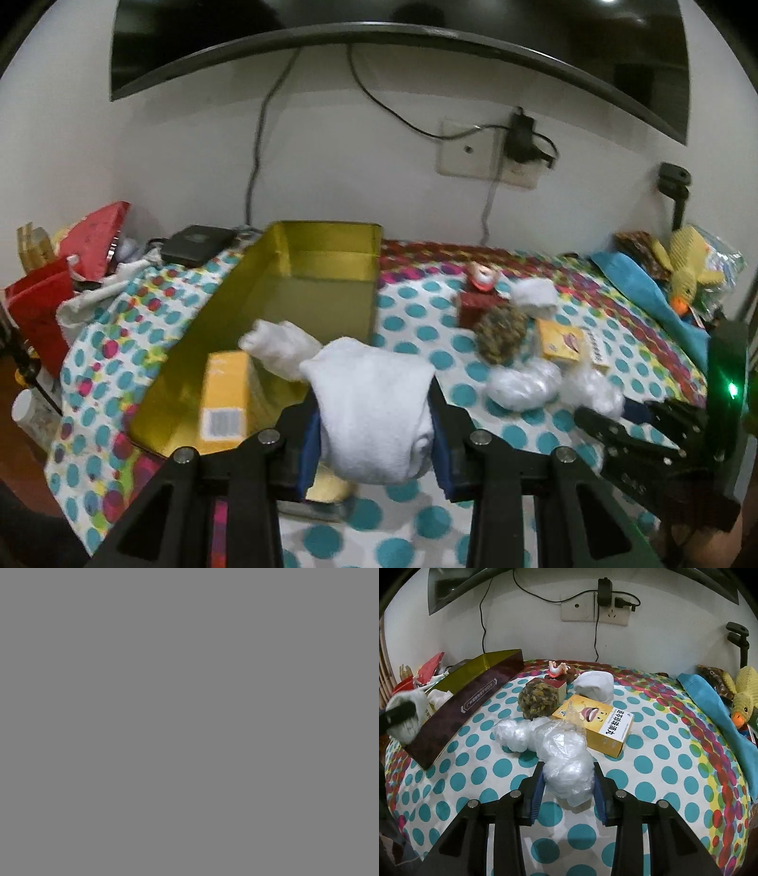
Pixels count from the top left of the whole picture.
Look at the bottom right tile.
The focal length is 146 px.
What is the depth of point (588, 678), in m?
0.213
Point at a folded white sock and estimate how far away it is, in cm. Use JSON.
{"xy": [594, 685], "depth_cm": 20.1}
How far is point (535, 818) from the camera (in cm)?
7.0
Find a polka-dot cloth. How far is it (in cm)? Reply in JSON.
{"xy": [663, 762], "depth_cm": 14.6}
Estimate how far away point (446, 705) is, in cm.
16.2
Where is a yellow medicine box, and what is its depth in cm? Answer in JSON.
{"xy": [599, 725], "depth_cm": 15.2}
